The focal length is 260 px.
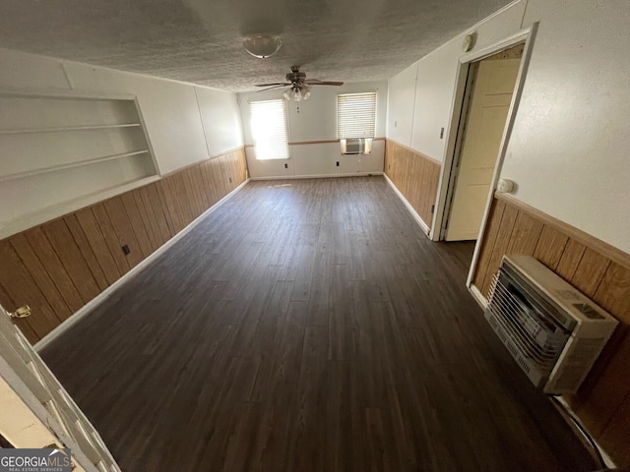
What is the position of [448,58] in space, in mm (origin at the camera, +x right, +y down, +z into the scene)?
(1435, -1912, 2764)

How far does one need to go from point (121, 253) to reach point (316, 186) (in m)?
4.21

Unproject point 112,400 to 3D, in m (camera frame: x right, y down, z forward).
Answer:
(-1.33, 1.09, 1.69)

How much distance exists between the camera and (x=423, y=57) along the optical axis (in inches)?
135

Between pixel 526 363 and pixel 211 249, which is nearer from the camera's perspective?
pixel 526 363

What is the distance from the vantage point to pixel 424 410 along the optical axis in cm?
153

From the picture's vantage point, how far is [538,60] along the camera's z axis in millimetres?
1556

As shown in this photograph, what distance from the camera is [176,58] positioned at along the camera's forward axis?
2.56 metres

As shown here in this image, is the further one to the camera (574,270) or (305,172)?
(305,172)

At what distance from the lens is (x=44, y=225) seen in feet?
7.05

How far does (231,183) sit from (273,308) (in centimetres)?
436

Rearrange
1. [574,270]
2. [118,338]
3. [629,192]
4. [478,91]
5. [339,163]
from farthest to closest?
[339,163] > [478,91] > [118,338] > [574,270] > [629,192]

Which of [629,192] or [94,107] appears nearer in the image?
[629,192]

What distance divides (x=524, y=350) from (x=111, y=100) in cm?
442

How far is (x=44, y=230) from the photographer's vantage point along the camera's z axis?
2148 millimetres

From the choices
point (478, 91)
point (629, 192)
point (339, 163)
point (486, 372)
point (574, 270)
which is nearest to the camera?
point (629, 192)

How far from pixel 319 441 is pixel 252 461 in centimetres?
36

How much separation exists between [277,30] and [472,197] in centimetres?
268

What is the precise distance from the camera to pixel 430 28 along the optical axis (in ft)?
7.22

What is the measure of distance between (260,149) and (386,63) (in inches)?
155

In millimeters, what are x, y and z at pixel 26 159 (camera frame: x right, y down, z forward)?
(-2379, -628, 2115)

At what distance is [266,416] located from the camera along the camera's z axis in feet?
5.07

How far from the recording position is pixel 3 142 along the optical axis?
196 centimetres
